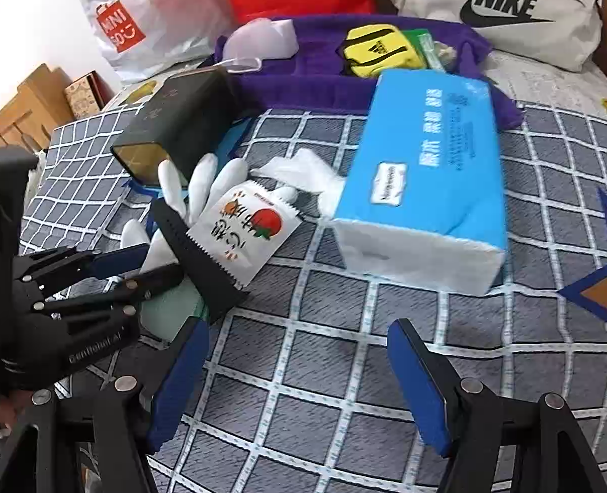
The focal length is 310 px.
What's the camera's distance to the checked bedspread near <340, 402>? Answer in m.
~0.153 m.
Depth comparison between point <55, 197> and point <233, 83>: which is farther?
Point <55, 197>.
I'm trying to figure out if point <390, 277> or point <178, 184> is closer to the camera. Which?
Point <390, 277>.
